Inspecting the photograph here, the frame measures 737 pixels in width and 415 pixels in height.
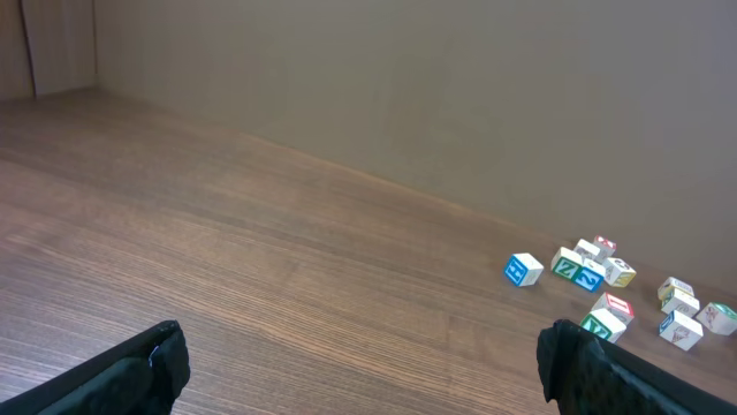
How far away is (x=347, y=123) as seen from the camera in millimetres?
609

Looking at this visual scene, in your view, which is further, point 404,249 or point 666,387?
point 404,249

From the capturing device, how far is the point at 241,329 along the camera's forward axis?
30.2 cm

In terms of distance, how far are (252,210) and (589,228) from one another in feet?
1.769

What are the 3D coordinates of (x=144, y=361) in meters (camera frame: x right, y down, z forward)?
(-0.048, 0.032, 0.079)

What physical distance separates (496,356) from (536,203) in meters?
0.342

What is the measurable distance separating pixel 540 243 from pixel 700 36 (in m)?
0.339

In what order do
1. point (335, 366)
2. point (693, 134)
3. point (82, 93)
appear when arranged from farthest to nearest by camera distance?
point (82, 93) > point (693, 134) > point (335, 366)

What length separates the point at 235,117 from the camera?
63.4cm

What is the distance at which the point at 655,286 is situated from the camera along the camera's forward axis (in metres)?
0.576

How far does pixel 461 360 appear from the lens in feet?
1.110

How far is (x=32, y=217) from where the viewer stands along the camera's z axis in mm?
342

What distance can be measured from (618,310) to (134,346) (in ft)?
1.640

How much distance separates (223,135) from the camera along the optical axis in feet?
1.994

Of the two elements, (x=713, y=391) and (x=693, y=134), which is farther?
(x=693, y=134)

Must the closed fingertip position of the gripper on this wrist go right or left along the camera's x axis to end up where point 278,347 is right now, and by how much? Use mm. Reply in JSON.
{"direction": "left", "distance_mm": 72}

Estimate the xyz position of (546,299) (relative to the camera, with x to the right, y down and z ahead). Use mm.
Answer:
(220, 113, 463)

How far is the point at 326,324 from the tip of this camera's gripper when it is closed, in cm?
24.9

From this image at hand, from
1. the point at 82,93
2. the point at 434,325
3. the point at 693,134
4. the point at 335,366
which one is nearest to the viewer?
the point at 335,366

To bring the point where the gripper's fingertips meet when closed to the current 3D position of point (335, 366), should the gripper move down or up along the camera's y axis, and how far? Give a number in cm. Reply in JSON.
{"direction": "down", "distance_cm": 9.2}

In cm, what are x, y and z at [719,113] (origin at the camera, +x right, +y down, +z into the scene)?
(48.5, -13.2, 51.4)

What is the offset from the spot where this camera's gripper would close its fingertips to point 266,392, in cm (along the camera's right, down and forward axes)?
(-7.2, 9.6, 16.7)

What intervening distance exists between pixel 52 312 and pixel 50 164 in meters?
0.235

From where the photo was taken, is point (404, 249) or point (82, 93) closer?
point (404, 249)

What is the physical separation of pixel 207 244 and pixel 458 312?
26.8 cm

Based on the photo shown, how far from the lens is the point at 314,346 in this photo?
1.009 ft

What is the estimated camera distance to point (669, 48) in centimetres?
49.0
